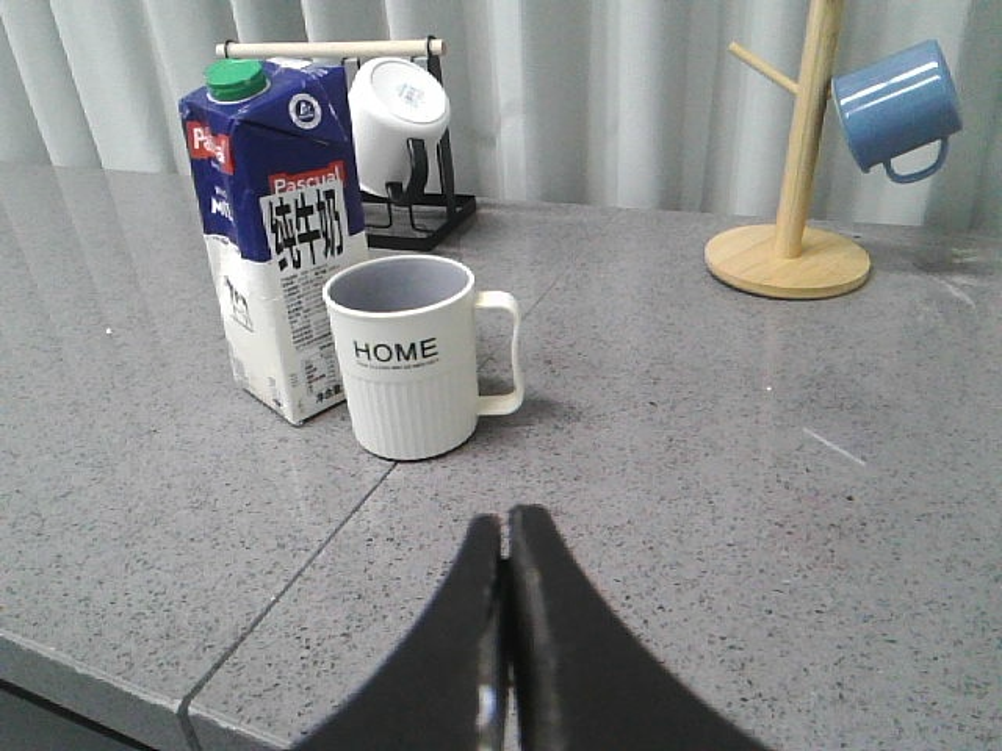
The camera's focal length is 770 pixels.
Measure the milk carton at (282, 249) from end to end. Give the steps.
Actual span ≈ 20.5 cm
Opposite edges: (258, 61), (305, 418)
Apparent span = √((305 - 258)² + (418 - 61)²) = 360 px
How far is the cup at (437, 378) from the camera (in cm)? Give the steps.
Actual span ≈ 11.3 cm
Opposite edges: (411, 256), (453, 447)
Apparent span = √((453 - 411)² + (447 - 256)²) = 196 px
Depth = focal length × actual span / apparent span = 770 × 11.3 / 196 = 44.4 cm
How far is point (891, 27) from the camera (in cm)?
66.8
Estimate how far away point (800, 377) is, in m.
0.496
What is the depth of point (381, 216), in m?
0.806
